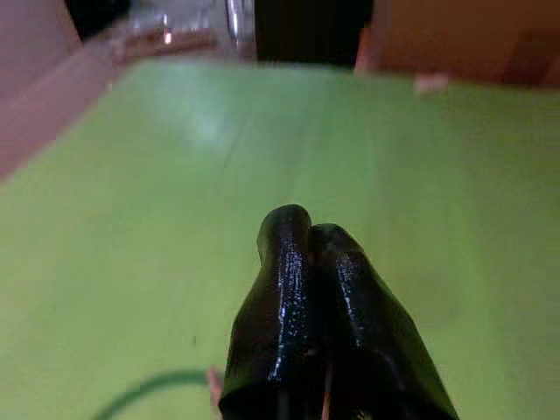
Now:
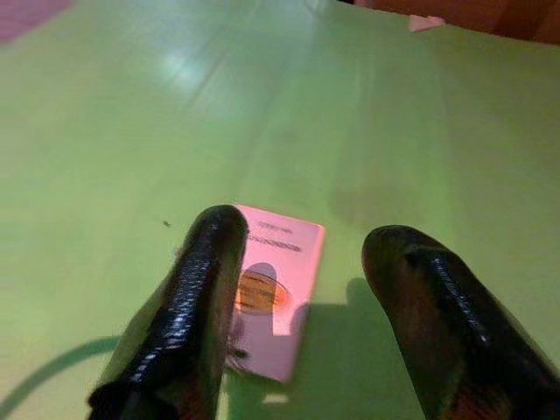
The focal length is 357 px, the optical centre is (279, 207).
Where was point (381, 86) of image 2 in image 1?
[395, 155]
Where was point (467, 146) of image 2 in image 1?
[491, 213]
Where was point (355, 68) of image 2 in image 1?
[368, 139]
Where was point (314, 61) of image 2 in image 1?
[327, 136]
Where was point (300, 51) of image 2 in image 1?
[312, 126]
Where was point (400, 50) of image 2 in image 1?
[409, 115]
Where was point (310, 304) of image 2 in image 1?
hidden
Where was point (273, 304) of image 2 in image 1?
hidden
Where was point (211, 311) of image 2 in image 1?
on the gripper
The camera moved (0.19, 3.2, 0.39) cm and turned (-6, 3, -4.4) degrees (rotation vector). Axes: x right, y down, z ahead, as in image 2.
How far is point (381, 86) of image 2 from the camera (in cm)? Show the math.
Match in image 1: (395, 155)
Lens distortion: small
With the camera's turn undone = (395, 155) rotated by (6, -3, 4.4) degrees = (382, 126)
Parallax in y = 126 - 86 = 40 px
Pixels from centre = 126 - 207 = -81 px
Depth = (focal length × move down - pixels from centre × move ahead) / parallax = (357 × 3.2 - (-81) × 0.39) / 40 = (1142.4 - (-31.59)) / 40 = 1173.99 / 40 = 29.3 cm
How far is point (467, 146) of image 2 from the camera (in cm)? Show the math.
Match in image 1: (491, 213)
Lens distortion: small
With the camera's turn undone = (491, 213) rotated by (6, -3, 4.4) degrees = (467, 191)
Parallax in y = 191 - 146 = 45 px
Pixels from centre = 191 - 207 = -16 px
Depth = (focal length × move down - pixels from centre × move ahead) / parallax = (357 × 3.2 - (-16) × 0.39) / 45 = (1142.4 - (-6.24)) / 45 = 1148.64 / 45 = 25.5 cm
